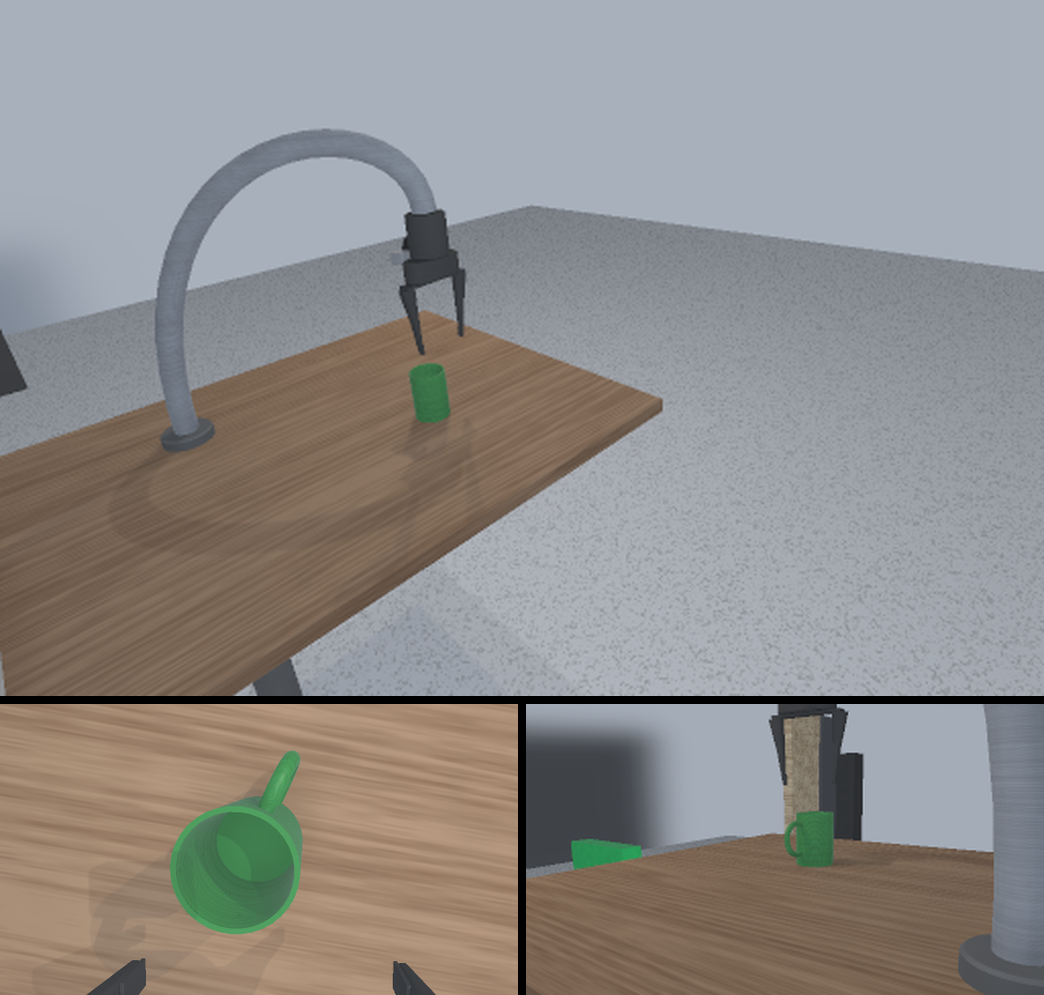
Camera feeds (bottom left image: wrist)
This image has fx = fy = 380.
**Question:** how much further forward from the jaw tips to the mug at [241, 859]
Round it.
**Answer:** About 14 centimetres

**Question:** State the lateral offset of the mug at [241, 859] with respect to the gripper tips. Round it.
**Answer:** Left by 3 centimetres

